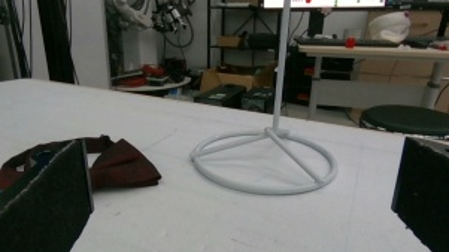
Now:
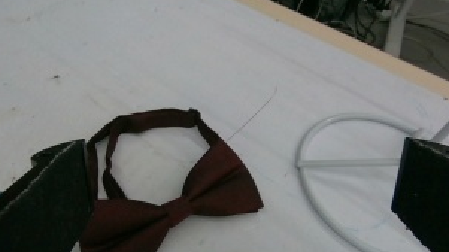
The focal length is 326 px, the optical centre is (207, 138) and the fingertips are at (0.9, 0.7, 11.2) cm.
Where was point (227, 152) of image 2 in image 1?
[128, 146]
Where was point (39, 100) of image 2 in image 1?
out of view
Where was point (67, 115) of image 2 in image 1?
out of view
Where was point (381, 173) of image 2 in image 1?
[261, 156]
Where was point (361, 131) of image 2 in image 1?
[244, 140]
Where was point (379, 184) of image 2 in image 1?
[259, 161]
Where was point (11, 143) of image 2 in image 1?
out of view
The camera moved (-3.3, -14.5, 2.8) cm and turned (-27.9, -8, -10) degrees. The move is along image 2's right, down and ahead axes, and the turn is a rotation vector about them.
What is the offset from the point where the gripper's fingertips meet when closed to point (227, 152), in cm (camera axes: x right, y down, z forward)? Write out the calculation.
Match in image 1: (128, 146)
Lens distortion: small
With the camera's turn undone = (128, 146) rotated by (27.9, 8, 10) degrees = (184, -34)
Parallax in y = -34 - 152 = -186 px
Pixels from centre = -34 - 138 = -172 px
Depth = (focal length * move down - pixels from centre * move ahead) / parallax = (326 * (-14.5) - (-172) * 2.8) / (-186) = (-4727 - (-481.6)) / (-186) = -4245.4 / (-186) = 22.8 cm
Right of the camera = (x - centre x) * depth / focal length = (227 - 207) * 22.8 / 326 = 1.4 cm
Down from the camera = (y - centre y) * depth / focal length = (152 - 138) * 22.8 / 326 = 1.0 cm
From the fingertips = (right, down, depth) - fingertips = (1.4, 1.0, 22.8) - (0.9, 0.7, 11.2) = (0.5, 0.3, 11.6) cm
If I closed now, would that point be between the fingertips? no
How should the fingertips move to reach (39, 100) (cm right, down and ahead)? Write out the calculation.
Match in image 1: out of view, so can't triangulate
Estimated depth ~ 28.0 cm
Right of the camera = (x - centre x) * depth / focal length = (39 - 207) * 28.0 / 326 = -14.4 cm
Down from the camera = (y - centre y) * depth / focal length = (100 - 138) * 28.0 / 326 = -3.3 cm
From the fingertips = (right, down, depth) - fingertips = (-14.4, -3.3, 28.0) - (0.9, 0.7, 11.2) = (-15.3, -4.0, 16.8) cm
If I closed now, would that point be between the fingertips? no
